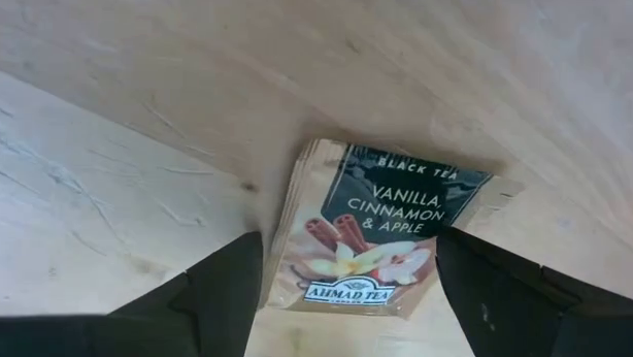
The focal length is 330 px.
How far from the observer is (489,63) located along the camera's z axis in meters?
0.073

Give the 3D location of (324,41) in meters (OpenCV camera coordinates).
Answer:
(0.001, -0.027, 0.065)

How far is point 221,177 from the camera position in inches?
3.22

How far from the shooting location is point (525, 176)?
96 millimetres

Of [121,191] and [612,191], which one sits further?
[612,191]

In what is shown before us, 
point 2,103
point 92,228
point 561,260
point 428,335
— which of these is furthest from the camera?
point 428,335

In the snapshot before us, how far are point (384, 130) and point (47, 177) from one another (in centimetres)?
7.9

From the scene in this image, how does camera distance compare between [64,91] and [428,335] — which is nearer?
[64,91]

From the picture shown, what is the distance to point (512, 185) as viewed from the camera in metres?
0.097

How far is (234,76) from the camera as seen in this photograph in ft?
0.220

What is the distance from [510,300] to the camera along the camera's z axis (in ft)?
0.225

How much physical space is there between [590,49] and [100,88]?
10.4 cm

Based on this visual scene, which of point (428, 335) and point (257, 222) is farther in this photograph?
point (428, 335)

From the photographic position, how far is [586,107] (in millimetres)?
83

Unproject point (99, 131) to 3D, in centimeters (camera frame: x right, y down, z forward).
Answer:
(-4.6, -1.0, 7.0)

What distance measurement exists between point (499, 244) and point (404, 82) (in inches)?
2.90

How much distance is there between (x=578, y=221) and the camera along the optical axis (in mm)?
112

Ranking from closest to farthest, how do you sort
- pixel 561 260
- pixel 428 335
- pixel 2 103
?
pixel 2 103, pixel 561 260, pixel 428 335

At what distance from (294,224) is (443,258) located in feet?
0.148

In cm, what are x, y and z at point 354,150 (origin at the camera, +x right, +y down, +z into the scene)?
(0.9, -0.7, 8.1)

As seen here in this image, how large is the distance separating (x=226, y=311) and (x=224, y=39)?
5.7cm

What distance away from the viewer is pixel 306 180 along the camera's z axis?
84 millimetres
